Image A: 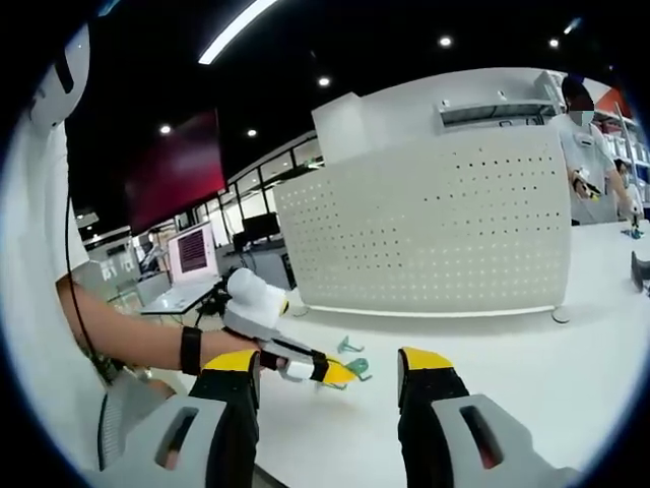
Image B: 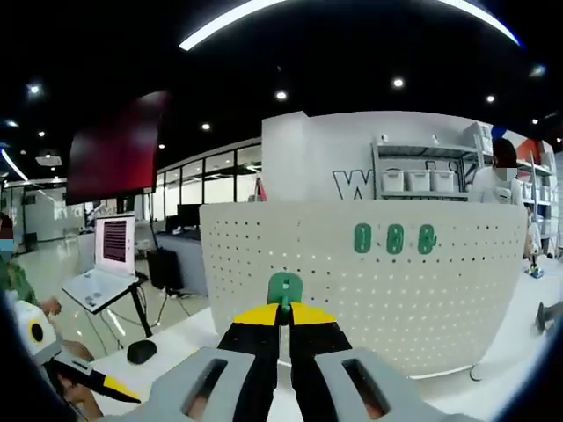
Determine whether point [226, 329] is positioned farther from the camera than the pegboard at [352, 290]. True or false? True.
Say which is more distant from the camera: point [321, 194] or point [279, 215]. Point [321, 194].
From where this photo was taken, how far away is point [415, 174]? 167.7 cm.
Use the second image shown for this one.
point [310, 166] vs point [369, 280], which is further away Point [310, 166].
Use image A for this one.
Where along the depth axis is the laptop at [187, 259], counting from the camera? 79.4 cm.
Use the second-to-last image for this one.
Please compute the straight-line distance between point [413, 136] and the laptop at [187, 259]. 274.5 cm.
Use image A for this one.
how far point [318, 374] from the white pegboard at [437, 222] 33.4 cm.
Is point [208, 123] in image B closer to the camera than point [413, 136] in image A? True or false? False.
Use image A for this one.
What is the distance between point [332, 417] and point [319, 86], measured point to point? 355.1 cm.
